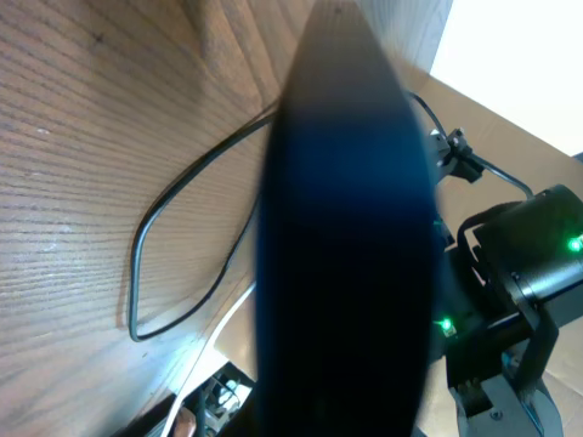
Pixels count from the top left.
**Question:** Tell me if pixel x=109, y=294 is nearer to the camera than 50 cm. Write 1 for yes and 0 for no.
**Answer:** 1

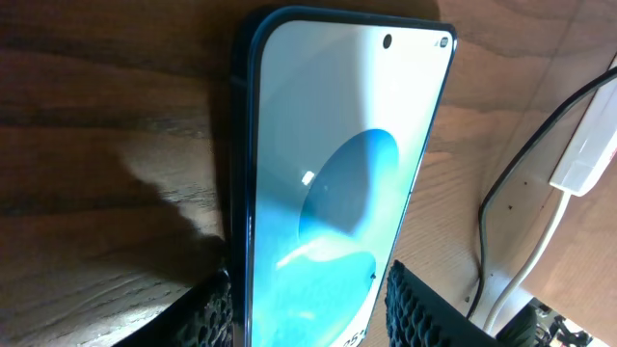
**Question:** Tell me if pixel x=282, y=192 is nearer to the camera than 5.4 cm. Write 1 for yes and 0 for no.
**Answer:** 0

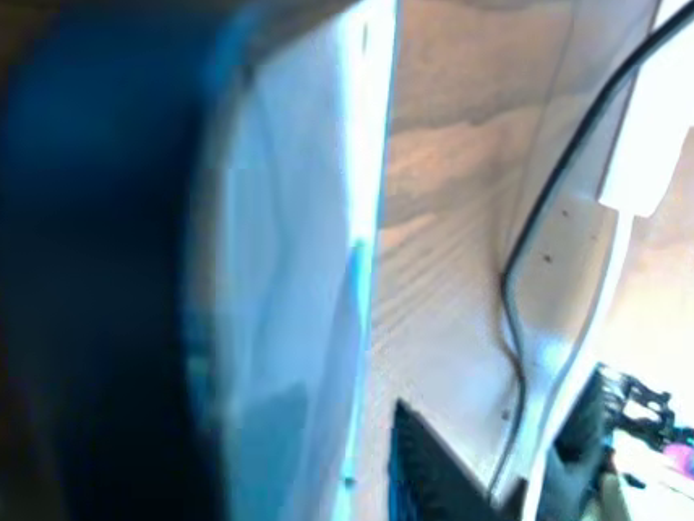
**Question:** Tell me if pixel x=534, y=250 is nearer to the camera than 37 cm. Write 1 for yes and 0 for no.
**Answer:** 1

